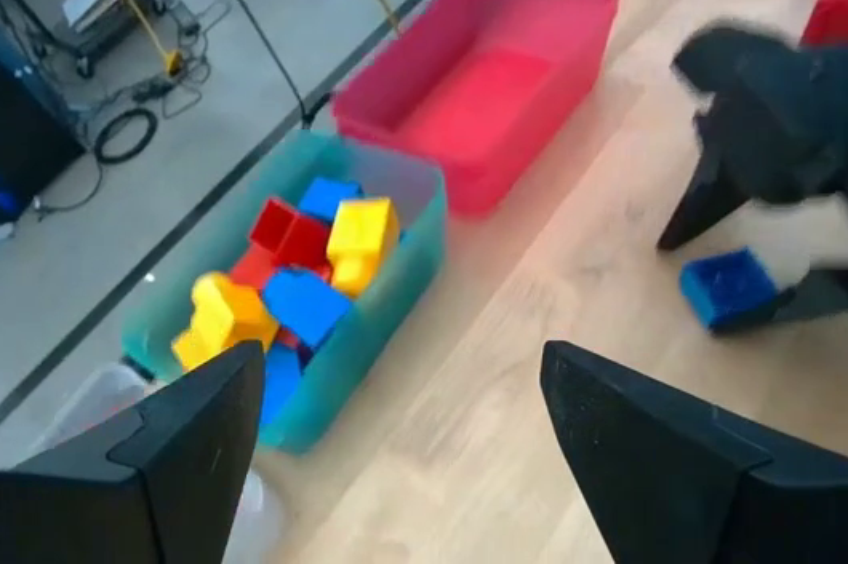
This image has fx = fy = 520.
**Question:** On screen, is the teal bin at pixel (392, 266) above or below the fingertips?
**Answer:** Above.

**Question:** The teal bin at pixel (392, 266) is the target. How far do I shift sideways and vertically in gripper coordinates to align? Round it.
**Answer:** 1 cm to the right and 3 cm down.

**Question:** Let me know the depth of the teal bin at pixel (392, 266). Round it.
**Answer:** About 28 cm.

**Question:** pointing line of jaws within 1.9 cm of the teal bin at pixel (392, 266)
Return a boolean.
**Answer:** False

